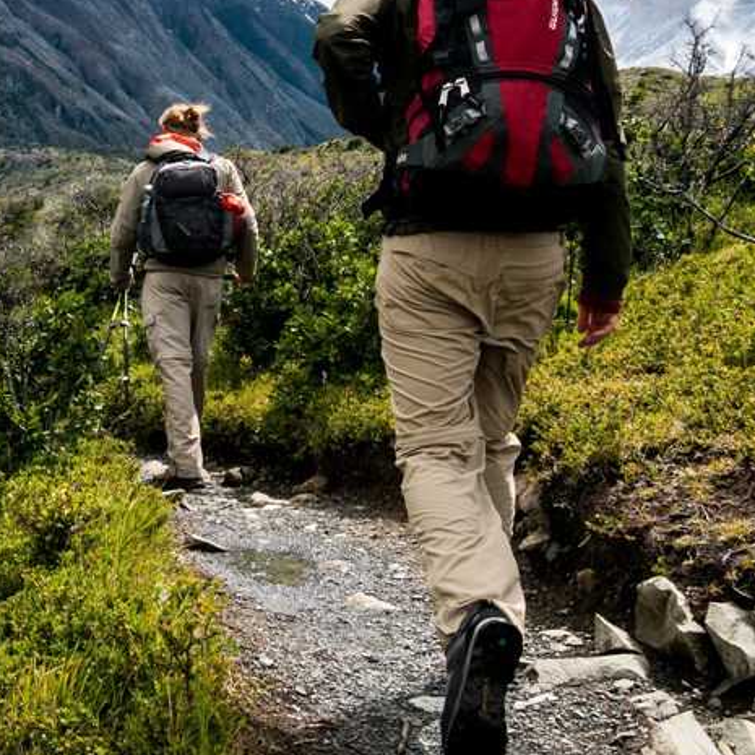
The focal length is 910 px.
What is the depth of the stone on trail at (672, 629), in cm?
335.0
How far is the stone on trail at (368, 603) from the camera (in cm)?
419.9
